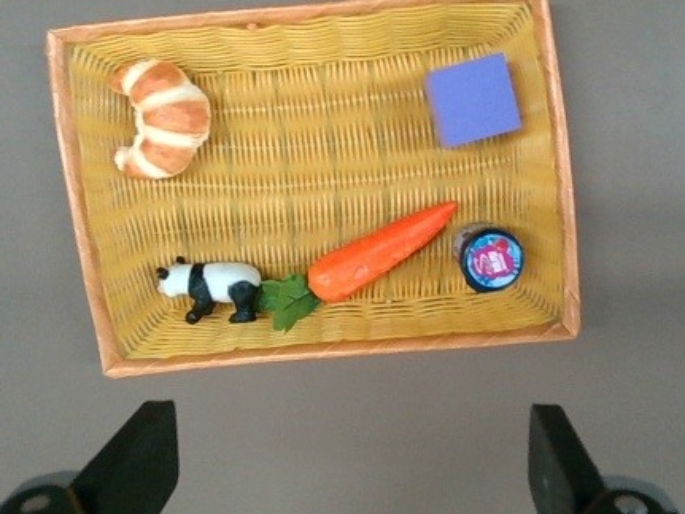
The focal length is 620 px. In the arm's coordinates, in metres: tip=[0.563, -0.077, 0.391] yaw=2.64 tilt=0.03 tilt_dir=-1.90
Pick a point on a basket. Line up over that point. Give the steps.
Basket: pixel (320, 153)
Going straight down, the gripper lands at: (382, 256)
Error right in the image: about -0.053 m
Error up in the image: about 0.088 m
Image right, in the arm's axes = (cos(yaw), sin(yaw)) = (cos(2.64), sin(2.64)) = (-0.877, 0.481)
Image up, in the arm's axes = (-sin(yaw), cos(yaw)) = (-0.481, -0.877)
Move = error right * image right + error up * image up = -0.053 * (-0.877, 0.481) + 0.088 * (-0.481, -0.877) = (0.004, -0.103) m
New position = tip + move = (0.563, -0.077) + (0.004, -0.103) = (0.567, -0.180) m
Distance to move = sqrt(0.004^2 + (-0.103)^2) = 0.103 m
Lined up to begin with (within 0.02 m)? 0.103 >= 0.02, so no
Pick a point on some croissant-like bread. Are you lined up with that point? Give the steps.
Croissant-like bread: pixel (172, 107)
Going straight down, the gripper lands at: (382, 256)
Error right in the image: about -0.165 m
Error up in the image: about 0.127 m
Image right, in the arm's axes = (cos(yaw), sin(yaw)) = (cos(2.64), sin(2.64)) = (-0.877, 0.481)
Image up, in the arm's axes = (-sin(yaw), cos(yaw)) = (-0.481, -0.877)
Move = error right * image right + error up * image up = -0.165 * (-0.877, 0.481) + 0.127 * (-0.481, -0.877) = (0.084, -0.191) m
New position = tip + move = (0.563, -0.077) + (0.084, -0.191) = (0.647, -0.268) m
Distance to move = sqrt(0.084^2 + (-0.191)^2) = 0.209 m
Lined up (within 0.02 m)? 0.209 >= 0.02, so no
